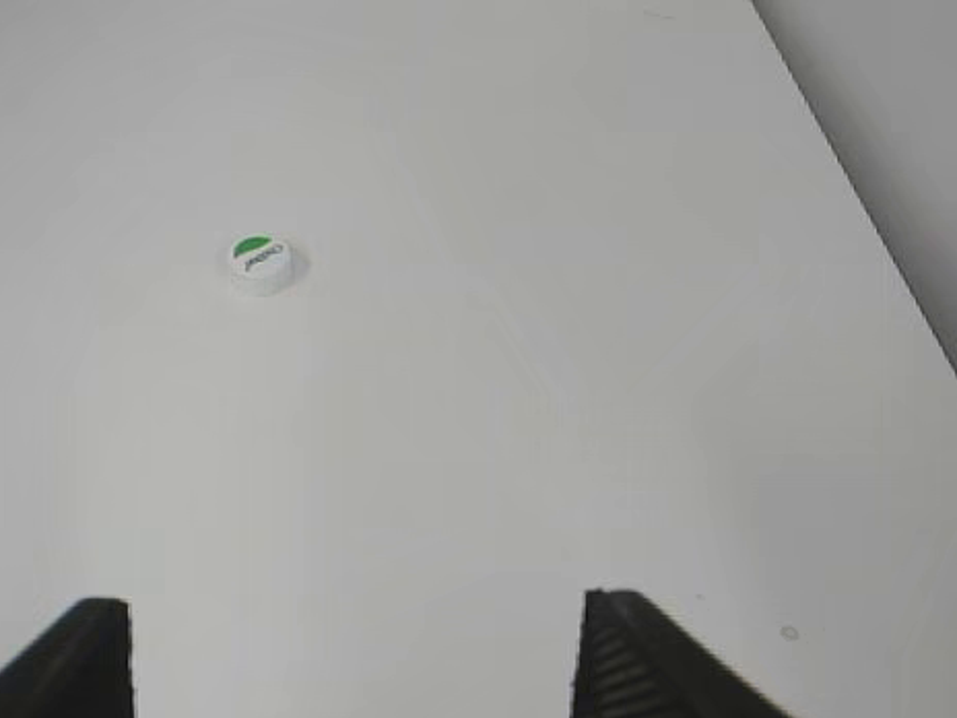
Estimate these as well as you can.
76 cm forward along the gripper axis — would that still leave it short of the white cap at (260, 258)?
nope

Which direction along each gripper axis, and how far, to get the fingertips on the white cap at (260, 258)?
0.044 m to the left, 0.053 m down and 0.438 m forward

